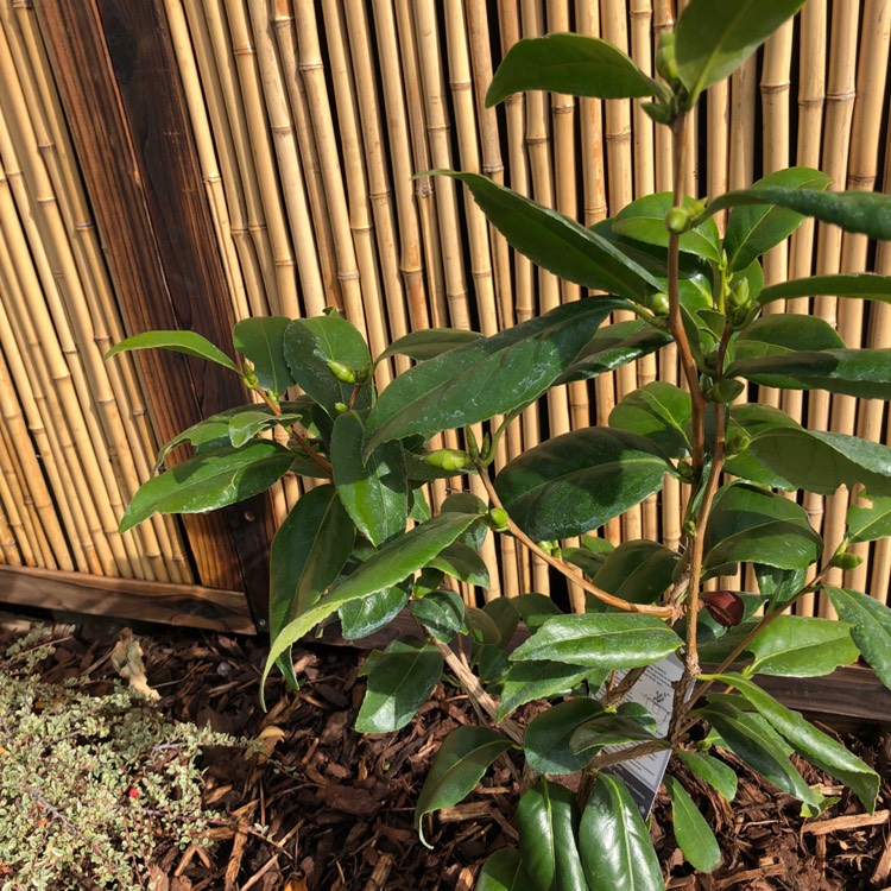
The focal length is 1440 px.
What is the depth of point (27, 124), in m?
1.122
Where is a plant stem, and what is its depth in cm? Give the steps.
Pixel: (564, 568)
Opposite edges: (476, 468), (669, 618)
Size in pixels = √((669 − 476)² + (618 − 468)²) = 244 px
Real size ≈ 12.3 cm
Distance from the camera = focal length × real size ÷ size in pixels = 1440 × 12.3 ÷ 244 = 72.6 cm
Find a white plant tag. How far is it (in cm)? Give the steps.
Pixel: (661, 711)
Opposite edges: (640, 815), (663, 659)
Size in pixels = √((663 − 640)² + (815 − 659)²) = 158 px
Real size ≈ 10.0 cm
Distance from the camera = focal length × real size ÷ size in pixels = 1440 × 10.0 ÷ 158 = 91.1 cm
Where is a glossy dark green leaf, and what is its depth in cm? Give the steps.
Pixel: (487, 373)
Opposite edges: (368, 433), (625, 304)
Size in pixels = √((625 − 368)² + (433 − 304)²) = 288 px
Real size ≈ 12.7 cm
Distance from the camera = focal length × real size ÷ size in pixels = 1440 × 12.7 ÷ 288 = 63.5 cm
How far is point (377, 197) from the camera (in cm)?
106.0
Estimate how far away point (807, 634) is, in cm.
80.6
